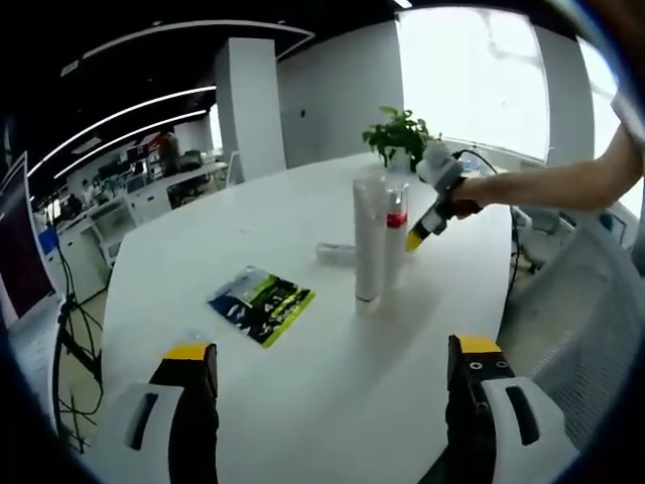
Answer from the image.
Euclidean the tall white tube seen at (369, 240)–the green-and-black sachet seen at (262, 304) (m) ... 0.197
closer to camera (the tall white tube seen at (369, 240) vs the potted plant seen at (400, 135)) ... tall white tube
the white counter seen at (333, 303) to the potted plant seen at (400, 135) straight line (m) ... 0.946
